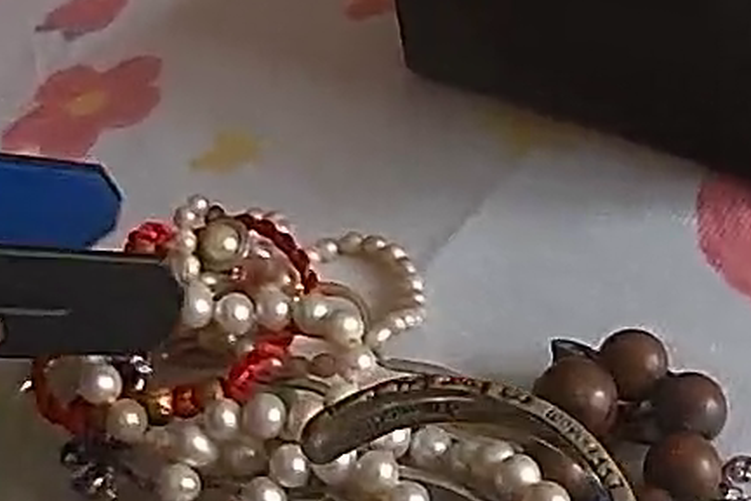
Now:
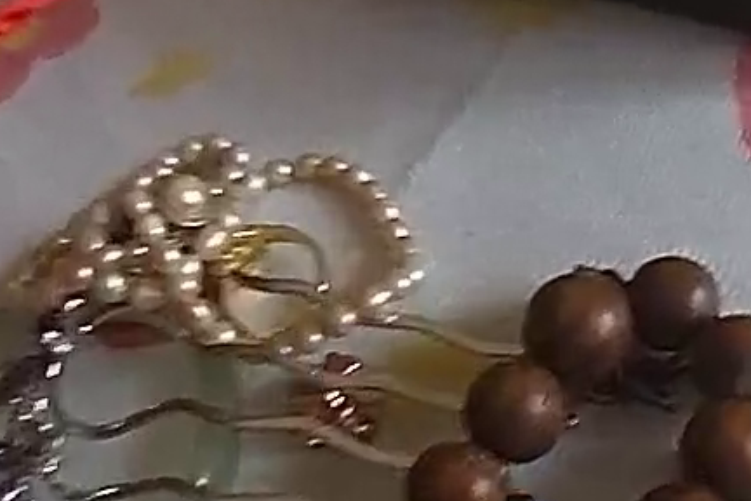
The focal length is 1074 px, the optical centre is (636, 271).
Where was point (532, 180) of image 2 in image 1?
[534, 267]
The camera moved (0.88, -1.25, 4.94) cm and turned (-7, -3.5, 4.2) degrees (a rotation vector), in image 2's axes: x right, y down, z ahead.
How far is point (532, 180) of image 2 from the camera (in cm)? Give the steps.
Same point in image 1: (534, 267)
Lens distortion: small
Without the rotation = (534, 267) rotated by (7, 3.5, -4.2) degrees = (595, 141)
Parallax in x = 595 - 532 = 63 px
Pixels from centre = 595 - 636 = -41 px
Depth = (focal length * move right - pixels from centre * move ahead) / parallax = (1074 * 0.88 - (-41) * 4.94) / 63 = (945.12 - (-202.54)) / 63 = 1147.66 / 63 = 18.2 cm
